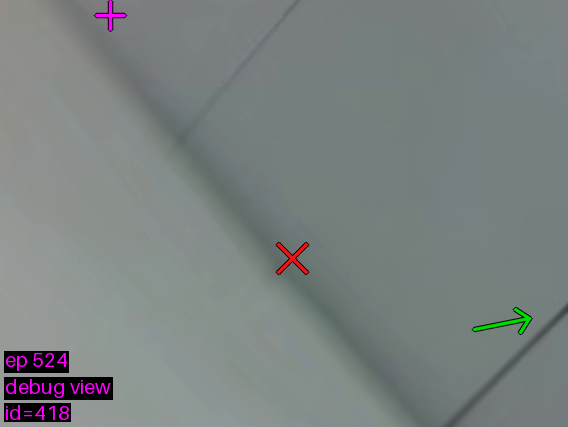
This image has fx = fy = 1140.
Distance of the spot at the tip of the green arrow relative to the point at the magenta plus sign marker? 0.523 metres
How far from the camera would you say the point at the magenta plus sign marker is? 1.173 metres
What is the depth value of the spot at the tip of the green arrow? 0.952 metres
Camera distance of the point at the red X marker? 1.053 metres
